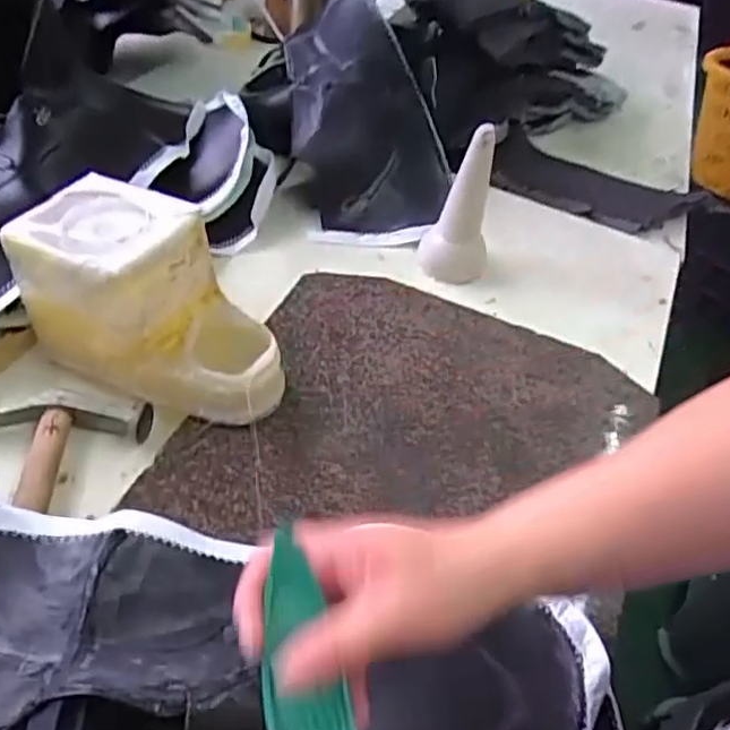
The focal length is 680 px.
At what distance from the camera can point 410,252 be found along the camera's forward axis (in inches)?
29.19

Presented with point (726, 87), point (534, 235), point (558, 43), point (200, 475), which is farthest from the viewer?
point (726, 87)

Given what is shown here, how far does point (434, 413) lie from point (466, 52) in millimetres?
538

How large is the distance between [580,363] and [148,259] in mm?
387

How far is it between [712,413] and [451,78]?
2.117 feet

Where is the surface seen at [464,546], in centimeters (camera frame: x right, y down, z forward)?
(4.7, 8.6, 32.3)

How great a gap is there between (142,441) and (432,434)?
227 mm

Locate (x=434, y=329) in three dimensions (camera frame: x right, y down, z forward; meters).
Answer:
(0.063, -0.032, 0.636)

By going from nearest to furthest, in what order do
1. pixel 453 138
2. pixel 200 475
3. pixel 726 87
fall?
pixel 200 475
pixel 453 138
pixel 726 87

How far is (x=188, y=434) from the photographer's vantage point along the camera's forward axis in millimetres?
514

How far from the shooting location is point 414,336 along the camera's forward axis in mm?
625

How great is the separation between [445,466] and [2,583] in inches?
12.27

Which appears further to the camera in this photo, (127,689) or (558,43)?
(558,43)

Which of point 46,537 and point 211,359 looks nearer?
point 46,537

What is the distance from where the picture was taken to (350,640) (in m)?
0.304

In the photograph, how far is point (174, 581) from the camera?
0.398 metres

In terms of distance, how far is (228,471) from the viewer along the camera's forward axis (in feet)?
1.626

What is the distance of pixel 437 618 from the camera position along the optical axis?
31.4 centimetres

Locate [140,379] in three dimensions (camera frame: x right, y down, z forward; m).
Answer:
(-0.170, 0.011, 0.512)

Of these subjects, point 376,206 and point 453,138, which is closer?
point 376,206

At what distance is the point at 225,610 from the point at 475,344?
1.103 ft

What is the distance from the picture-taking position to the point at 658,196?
0.949 m

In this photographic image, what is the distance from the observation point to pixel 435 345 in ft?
2.037
